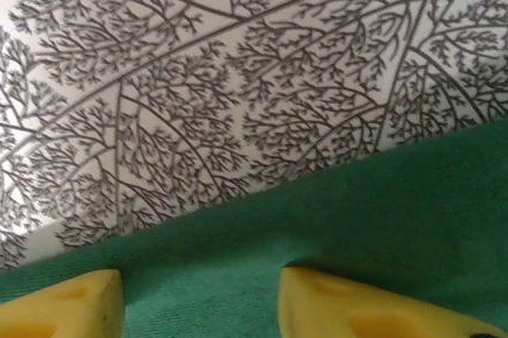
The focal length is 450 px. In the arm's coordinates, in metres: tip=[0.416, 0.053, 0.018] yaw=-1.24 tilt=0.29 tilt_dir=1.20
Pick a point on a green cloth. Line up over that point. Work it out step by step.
Green cloth: pixel (446, 220)
Going straight down, the gripper lands at: (203, 288)
Offset right in the picture ≈ 0.044 m
Offset up in the picture ≈ 0.021 m
Picture right, in the arm's axes = (cos(yaw), sin(yaw)) = (cos(-1.24), sin(-1.24)) = (0.325, -0.946)
Picture up, in the arm's axes = (-sin(yaw), cos(yaw)) = (0.946, 0.325)
Move = offset right × picture right + offset up × picture up = 0.044 × (0.325, -0.946) + 0.021 × (0.946, 0.325) = (0.034, -0.035) m
New position = tip + move = (0.416, 0.053) + (0.034, -0.035) = (0.450, 0.018) m
Distance to move = √(0.034² + (-0.035)²) = 0.049 m
Lined up already (within 0.02 m)? 0.049 ≥ 0.02, so no
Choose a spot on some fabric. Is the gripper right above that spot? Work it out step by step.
Fabric: pixel (94, 43)
Going straight down, the gripper lands at: (203, 288)
Offset right in the picture ≈ -0.022 m
Offset up in the picture ≈ 0.051 m
Picture right, in the arm's axes = (cos(yaw), sin(yaw)) = (cos(-1.24), sin(-1.24)) = (0.325, -0.946)
Picture up, in the arm's axes = (-sin(yaw), cos(yaw)) = (0.946, 0.325)
Move = offset right × picture right + offset up × picture up = -0.022 × (0.325, -0.946) + 0.051 × (0.946, 0.325) = (0.041, 0.037) m
New position = tip + move = (0.416, 0.053) + (0.041, 0.037) = (0.457, 0.090) m
Distance to move = √(0.041² + 0.037²) = 0.055 m
Lined up (within 0.02 m)? 0.055 ≥ 0.02, so no
